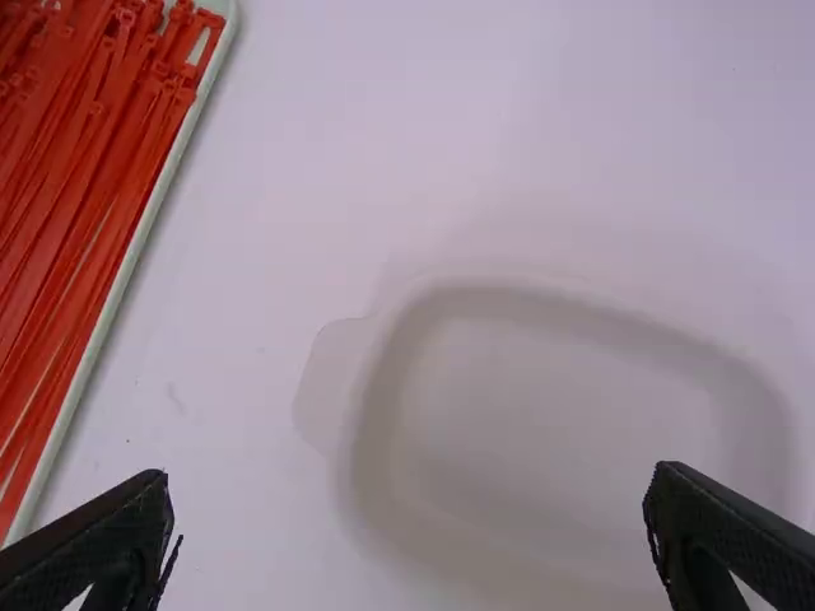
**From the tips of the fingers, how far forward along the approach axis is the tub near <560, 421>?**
13.0 cm

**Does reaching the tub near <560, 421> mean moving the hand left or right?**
Right

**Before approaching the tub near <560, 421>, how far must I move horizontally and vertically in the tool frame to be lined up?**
Right: 7.4 cm / down: 8.6 cm

